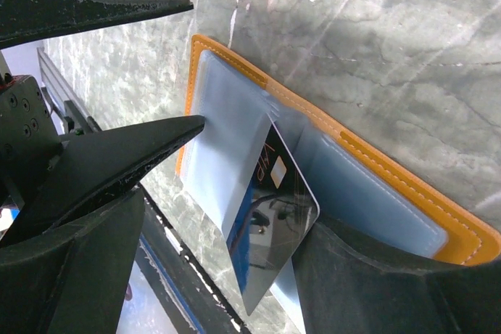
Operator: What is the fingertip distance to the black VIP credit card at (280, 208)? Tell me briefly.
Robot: Measured from the fingertips, the black VIP credit card at (280, 208) is 0.034 m away.
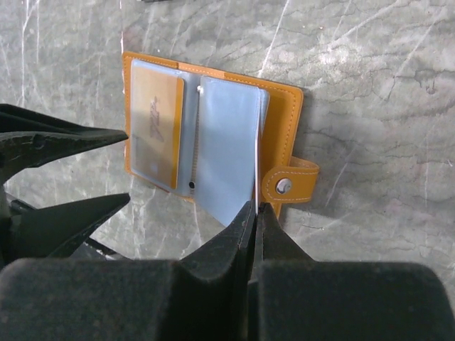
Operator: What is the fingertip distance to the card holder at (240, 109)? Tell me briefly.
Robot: Measured from the fingertips, the card holder at (240, 109) is 0.068 m away.
